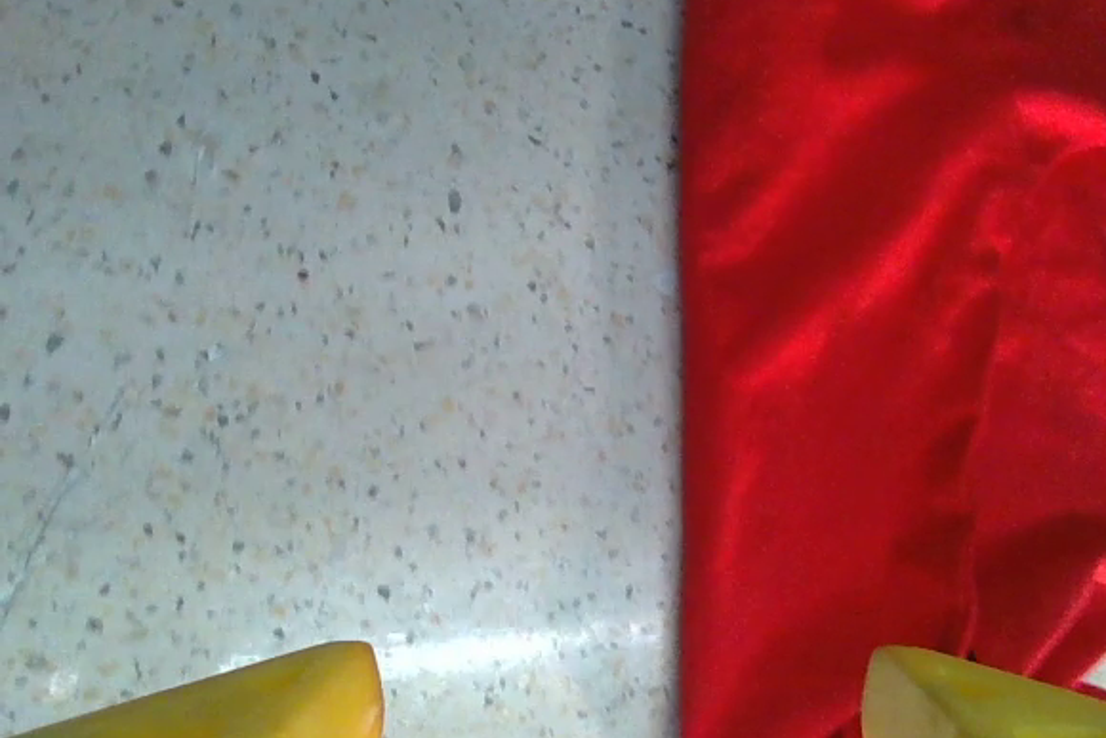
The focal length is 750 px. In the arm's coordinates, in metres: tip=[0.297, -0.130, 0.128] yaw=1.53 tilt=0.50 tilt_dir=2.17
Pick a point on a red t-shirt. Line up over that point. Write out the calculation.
Red t-shirt: at (857, 435)
Going straight down, the gripper lands at: (444, 468)
Gap right in the image ≈ 0.136 m
Gap up in the image ≈ -0.001 m
Image right, in the arm's axes = (cos(yaw), sin(yaw)) = (cos(1.53), sin(1.53)) = (0.041, 0.999)
Image up, in the arm's axes = (-sin(yaw), cos(yaw)) = (-0.999, 0.041)
Move = gap right × image right + gap up × image up = 0.136 × (0.041, 0.999) + (-0.001) × (-0.999, 0.041) = (0.007, 0.136) m
Target = tip + move = (0.297, -0.130) + (0.007, 0.136) = (0.304, 0.006) m
Length of the move = √(0.007² + 0.136²) = 0.136 m
Lined up already (within 0.02 m)? 0.136 ≥ 0.02, so no
